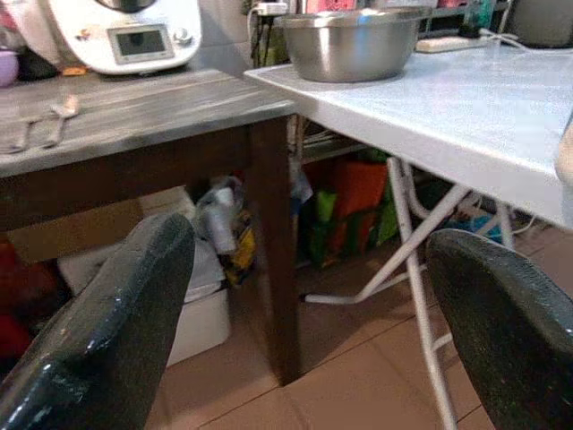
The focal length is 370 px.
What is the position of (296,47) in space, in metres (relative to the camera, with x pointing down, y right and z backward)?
(-0.298, 0.012, -0.650)

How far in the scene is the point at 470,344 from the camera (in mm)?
82

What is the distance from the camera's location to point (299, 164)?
2.880ft

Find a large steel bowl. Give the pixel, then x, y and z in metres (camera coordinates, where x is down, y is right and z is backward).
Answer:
(348,43), at (-0.280, 0.096, -0.596)

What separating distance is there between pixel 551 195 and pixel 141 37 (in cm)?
80.7

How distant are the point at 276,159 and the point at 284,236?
0.16m

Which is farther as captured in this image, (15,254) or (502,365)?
(15,254)

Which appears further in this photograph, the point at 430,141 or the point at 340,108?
the point at 340,108

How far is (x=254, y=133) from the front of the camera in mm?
539

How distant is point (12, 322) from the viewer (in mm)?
836

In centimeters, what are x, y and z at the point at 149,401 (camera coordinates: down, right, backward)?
(3.8, -2.9, -7.3)

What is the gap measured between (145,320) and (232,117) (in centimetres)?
46.3

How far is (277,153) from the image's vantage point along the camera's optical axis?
582 millimetres

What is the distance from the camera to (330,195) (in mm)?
1051

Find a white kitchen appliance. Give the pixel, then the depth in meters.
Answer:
(125, 31), 0.771 meters

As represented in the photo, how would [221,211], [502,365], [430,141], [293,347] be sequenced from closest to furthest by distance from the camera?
[502,365] < [430,141] < [293,347] < [221,211]

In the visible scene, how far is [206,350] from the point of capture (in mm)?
1027

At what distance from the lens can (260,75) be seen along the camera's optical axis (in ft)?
2.49

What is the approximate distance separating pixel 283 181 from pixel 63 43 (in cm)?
72.9
